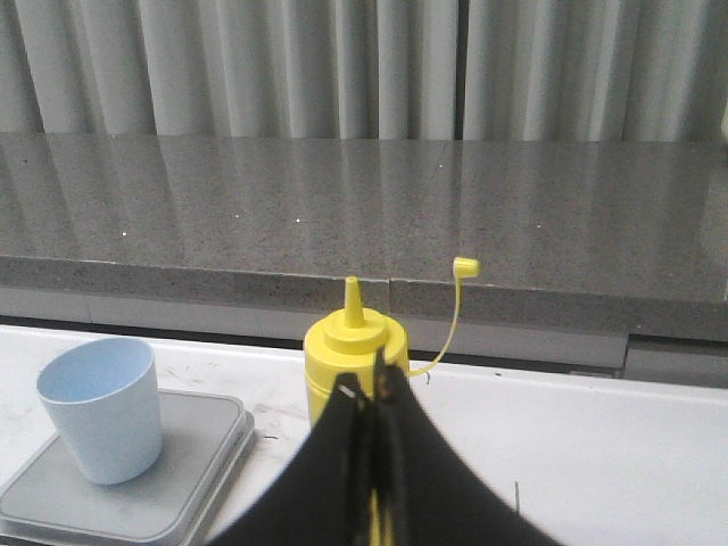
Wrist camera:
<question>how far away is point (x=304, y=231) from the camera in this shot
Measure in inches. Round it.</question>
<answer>27 inches</answer>
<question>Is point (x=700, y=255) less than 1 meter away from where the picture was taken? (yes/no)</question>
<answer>yes</answer>
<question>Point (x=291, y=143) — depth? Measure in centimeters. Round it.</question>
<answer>113 centimeters</answer>
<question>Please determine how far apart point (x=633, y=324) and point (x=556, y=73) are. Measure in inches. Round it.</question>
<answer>25 inches</answer>
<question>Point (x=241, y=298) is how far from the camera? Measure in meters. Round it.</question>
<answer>0.60 meters</answer>
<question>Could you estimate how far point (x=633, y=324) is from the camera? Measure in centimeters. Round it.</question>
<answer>51 centimeters</answer>
